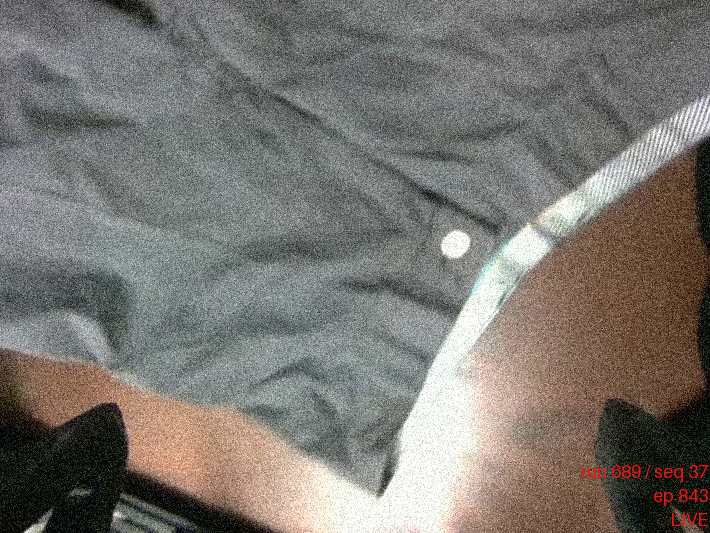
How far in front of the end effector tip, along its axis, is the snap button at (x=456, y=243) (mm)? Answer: 216 millimetres.
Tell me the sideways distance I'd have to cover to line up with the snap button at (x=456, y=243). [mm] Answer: 63 millimetres to the right.
